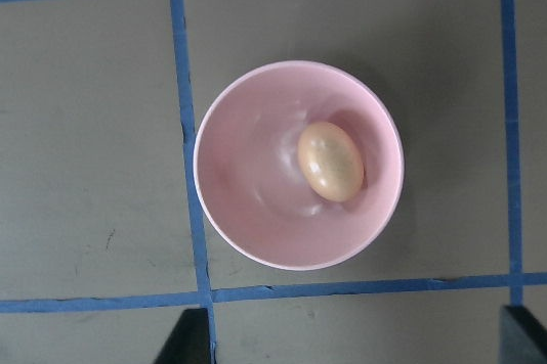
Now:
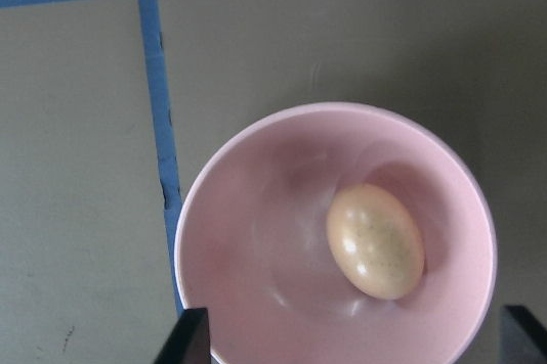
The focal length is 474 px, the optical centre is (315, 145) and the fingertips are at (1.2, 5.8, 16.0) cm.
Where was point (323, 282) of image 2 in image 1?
[295, 195]
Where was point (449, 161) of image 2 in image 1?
[378, 107]
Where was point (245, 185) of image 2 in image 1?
[241, 120]
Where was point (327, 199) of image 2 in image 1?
[300, 136]
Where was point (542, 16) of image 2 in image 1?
[449, 11]
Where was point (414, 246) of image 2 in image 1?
[355, 165]
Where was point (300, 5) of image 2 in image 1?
[282, 0]
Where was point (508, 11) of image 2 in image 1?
[426, 7]
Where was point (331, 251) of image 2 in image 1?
[301, 169]
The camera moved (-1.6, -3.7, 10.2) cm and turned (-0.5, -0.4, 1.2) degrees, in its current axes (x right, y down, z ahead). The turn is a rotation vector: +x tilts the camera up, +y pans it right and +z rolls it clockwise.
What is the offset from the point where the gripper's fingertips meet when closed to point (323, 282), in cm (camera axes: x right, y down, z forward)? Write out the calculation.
Same point in image 1: (295, 195)
Lens distortion: small
Corrected for the turn = (295, 195) rotated by (0.5, 0.4, -1.2) degrees = (299, 191)
Disparity in y = 191 − 282 = -91 px
Pixels from centre = 191 − 145 = 46 px
Depth = (focal length × move down − pixels from centre × move ahead) ÷ disparity = (474 × (-3.7) − 46 × 10.2) ÷ (-91) = (-1753.8 − 469.2) ÷ (-91) = -2223 ÷ (-91) = 24.4 cm
Right of the camera = (x − centre x) × depth ÷ focal length = (323 − 315) × 24.4 ÷ 474 = 0.4 cm
Down from the camera = (y − centre y) × depth ÷ focal length = (282 − 145) × 24.4 ÷ 474 = 7.1 cm
Offset = (right, down, depth) − fingertips = (0.4, 7.1, 24.4) − (1.2, 5.8, 16.0) = (-0.8, 1.3, 8.4) cm
Between the fingers? no
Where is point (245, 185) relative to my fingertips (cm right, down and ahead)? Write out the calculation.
Same point in image 1: (241, 120)
Lens distortion: small
Corrected for the turn = (241, 120) rotated by (0.5, 0.4, -1.2) degrees = (244, 117)
Disparity in y = 117 − 185 = -68 px
Pixels from centre = 117 − 145 = -28 px
Depth = (focal length × move down − pixels from centre × move ahead) ÷ disparity = (474 × (-3.7) − (-28) × 10.2) ÷ (-68) = (-1753.8 − (-285.6)) ÷ (-68) = -1468.2 ÷ (-68) = 21.6 cm
Right of the camera = (x − centre x) × depth ÷ focal length = (245 − 315) × 21.6 ÷ 474 = -3.2 cm
Down from the camera = (y − centre y) × depth ÷ focal length = (185 − 145) × 21.6 ÷ 474 = 1.8 cm
Offset = (right, down, depth) − fingertips = (-3.2, 1.8, 21.6) − (1.2, 5.8, 16.0) = (-4.4, -4.0, 5.6) cm
Between the fingers? no
